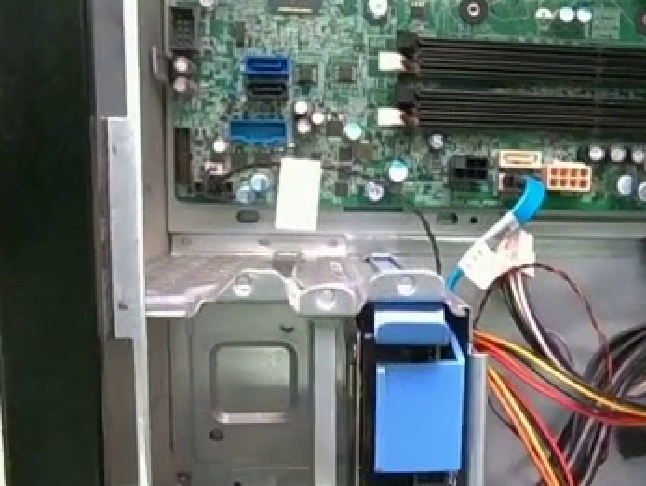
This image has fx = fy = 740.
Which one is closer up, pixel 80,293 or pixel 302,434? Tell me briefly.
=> Closer: pixel 80,293
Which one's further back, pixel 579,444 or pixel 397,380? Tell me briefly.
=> Pixel 579,444 sits farther back.
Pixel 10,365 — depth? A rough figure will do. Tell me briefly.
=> Roughly 15 cm.
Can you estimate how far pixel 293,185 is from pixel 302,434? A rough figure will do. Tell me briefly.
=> Just about 13 cm.
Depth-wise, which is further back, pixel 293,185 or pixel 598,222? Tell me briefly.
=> pixel 598,222
